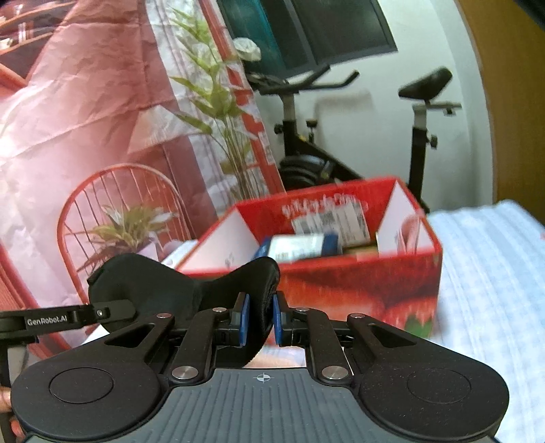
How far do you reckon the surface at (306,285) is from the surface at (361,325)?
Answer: ~16 centimeters.
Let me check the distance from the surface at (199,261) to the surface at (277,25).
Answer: ~165 centimeters.
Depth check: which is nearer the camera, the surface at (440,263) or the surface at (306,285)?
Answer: The surface at (440,263).
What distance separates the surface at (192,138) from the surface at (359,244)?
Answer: ~64 centimeters.
